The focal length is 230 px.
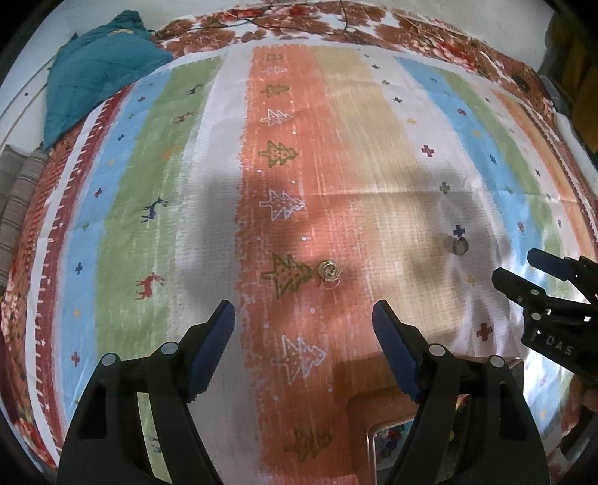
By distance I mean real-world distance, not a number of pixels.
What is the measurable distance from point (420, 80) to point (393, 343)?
483 millimetres

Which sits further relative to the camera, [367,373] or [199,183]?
[199,183]

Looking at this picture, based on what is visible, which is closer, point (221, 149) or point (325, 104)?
point (221, 149)

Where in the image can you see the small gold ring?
[329, 271]

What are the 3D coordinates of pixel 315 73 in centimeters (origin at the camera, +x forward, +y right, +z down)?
(30.1, 2.0, -28.5)

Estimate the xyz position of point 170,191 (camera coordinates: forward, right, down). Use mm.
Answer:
(216, -145, -60)

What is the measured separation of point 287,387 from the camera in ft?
0.497

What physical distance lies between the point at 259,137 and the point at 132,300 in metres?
0.224

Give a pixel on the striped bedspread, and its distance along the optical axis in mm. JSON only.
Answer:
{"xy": [355, 157], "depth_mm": 239}

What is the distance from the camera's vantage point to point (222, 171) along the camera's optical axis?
224mm

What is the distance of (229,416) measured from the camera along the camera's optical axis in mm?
140

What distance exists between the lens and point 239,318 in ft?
0.562

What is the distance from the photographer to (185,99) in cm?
28.1

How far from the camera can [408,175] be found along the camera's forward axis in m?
0.233

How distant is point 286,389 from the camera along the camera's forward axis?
0.495 ft

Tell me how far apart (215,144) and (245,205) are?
0.101 metres

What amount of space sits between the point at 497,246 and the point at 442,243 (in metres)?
0.089

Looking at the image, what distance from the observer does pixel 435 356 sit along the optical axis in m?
0.069
